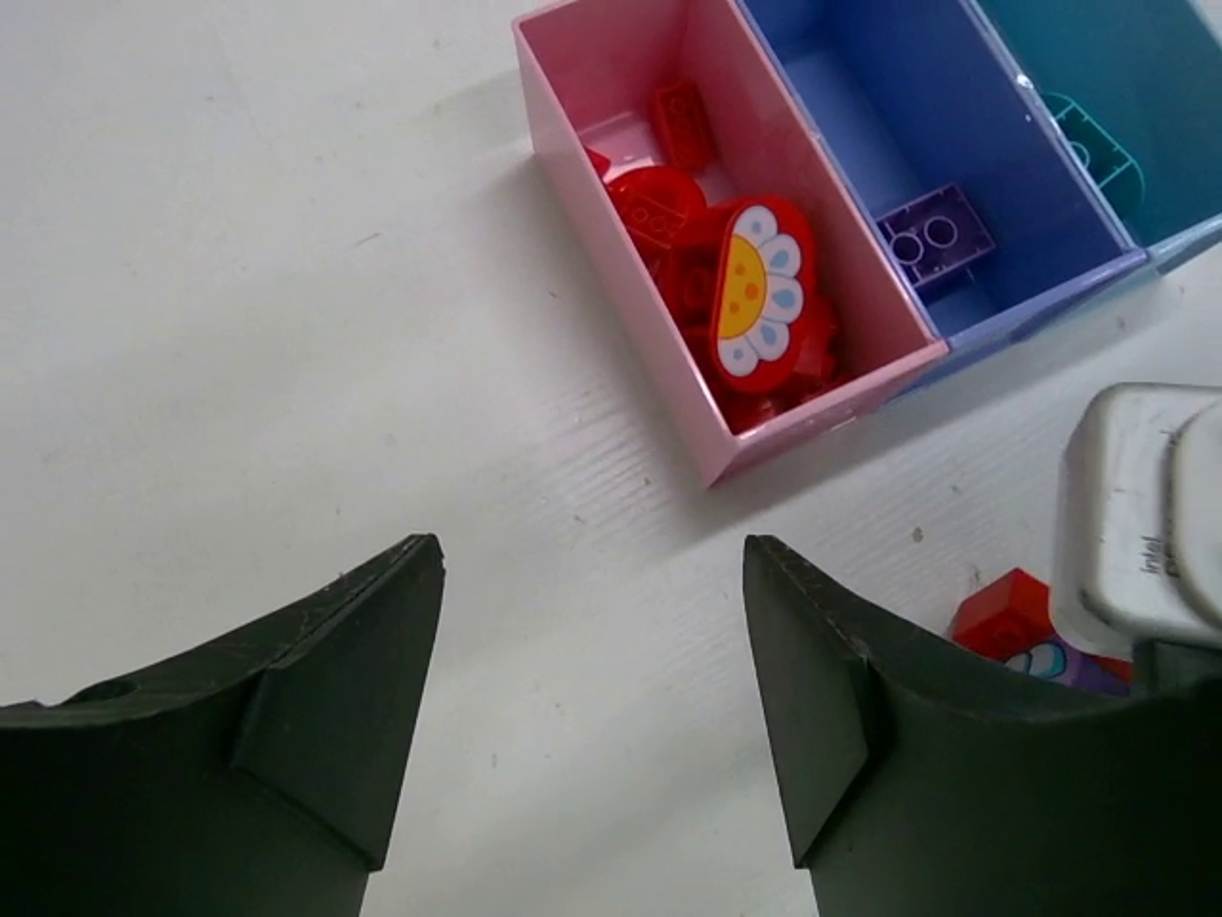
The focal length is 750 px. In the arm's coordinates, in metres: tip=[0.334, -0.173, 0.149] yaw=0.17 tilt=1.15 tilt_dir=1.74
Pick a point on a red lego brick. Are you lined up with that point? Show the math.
Red lego brick: pixel (676, 109)
Where the gripper would land, going straight down: (598, 607)
Gap right in the image ~ 0.032 m
Gap up in the image ~ 0.197 m
Image right, in the arm's axes = (cos(yaw), sin(yaw)) = (cos(0.17), sin(0.17)) = (0.986, 0.169)
Image up, in the arm's axes = (-sin(yaw), cos(yaw)) = (-0.169, 0.986)
Move = gap right * image right + gap up * image up = 0.032 * (0.986, 0.169) + 0.197 * (-0.169, 0.986) = (-0.002, 0.200) m
New position = tip + move = (0.334, -0.173) + (-0.002, 0.200) = (0.332, 0.027) m
Length of the move = sqrt((-0.002)**2 + 0.200**2) = 0.200 m
Lined up (within 0.02 m)? 0.200 >= 0.02, so no
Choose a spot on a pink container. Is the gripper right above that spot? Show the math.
Pink container: pixel (592, 56)
Where the gripper would land, going straight down: (598, 607)
Gap right in the image ~ -0.001 m
Gap up in the image ~ 0.199 m
Image right, in the arm's axes = (cos(yaw), sin(yaw)) = (cos(0.17), sin(0.17)) = (0.986, 0.169)
Image up, in the arm's axes = (-sin(yaw), cos(yaw)) = (-0.169, 0.986)
Move = gap right * image right + gap up * image up = -0.001 * (0.986, 0.169) + 0.199 * (-0.169, 0.986) = (-0.035, 0.196) m
New position = tip + move = (0.334, -0.173) + (-0.035, 0.196) = (0.299, 0.023) m
Length of the move = sqrt((-0.035)**2 + 0.196**2) = 0.199 m
Lined up (within 0.02 m)? 0.199 >= 0.02, so no
